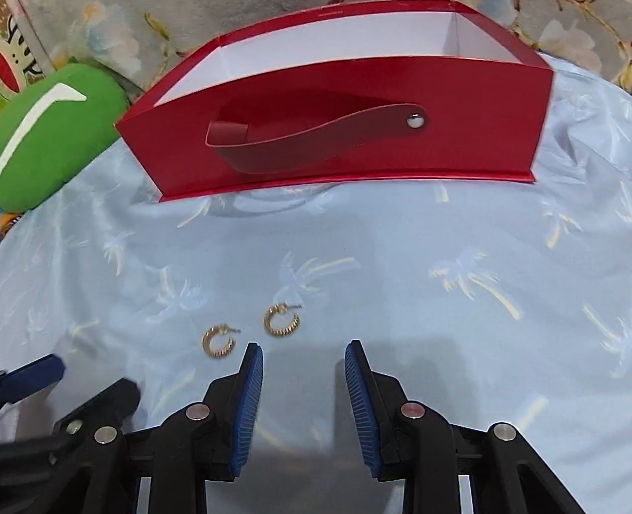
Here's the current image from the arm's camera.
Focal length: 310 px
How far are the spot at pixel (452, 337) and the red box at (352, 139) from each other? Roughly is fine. 5in
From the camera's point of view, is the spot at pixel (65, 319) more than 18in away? nope
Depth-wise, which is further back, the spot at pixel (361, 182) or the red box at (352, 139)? the spot at pixel (361, 182)
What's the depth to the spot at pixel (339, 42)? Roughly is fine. 14in
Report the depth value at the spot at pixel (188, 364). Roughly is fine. 6in
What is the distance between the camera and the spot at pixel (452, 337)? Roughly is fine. 5in
